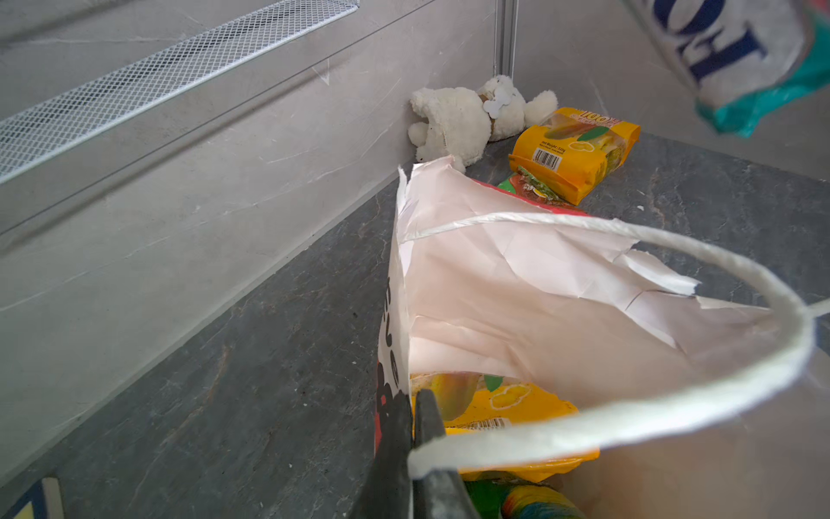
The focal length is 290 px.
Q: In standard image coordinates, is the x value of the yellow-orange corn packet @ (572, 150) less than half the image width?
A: No.
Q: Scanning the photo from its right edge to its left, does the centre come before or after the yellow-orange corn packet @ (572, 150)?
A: After.
